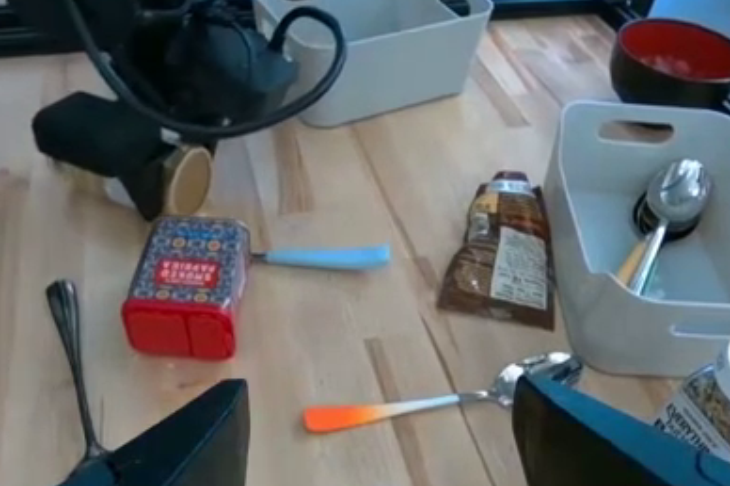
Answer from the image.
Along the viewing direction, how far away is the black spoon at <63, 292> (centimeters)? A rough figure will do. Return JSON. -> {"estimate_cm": 41}
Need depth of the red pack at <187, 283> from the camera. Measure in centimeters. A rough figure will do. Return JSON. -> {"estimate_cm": 37}
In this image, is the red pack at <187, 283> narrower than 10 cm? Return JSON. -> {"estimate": true}
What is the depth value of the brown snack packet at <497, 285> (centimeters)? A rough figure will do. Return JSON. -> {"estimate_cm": 43}
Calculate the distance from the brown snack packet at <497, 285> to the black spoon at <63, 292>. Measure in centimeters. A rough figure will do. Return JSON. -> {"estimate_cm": 30}
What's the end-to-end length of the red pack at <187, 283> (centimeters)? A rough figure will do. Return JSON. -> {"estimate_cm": 9}
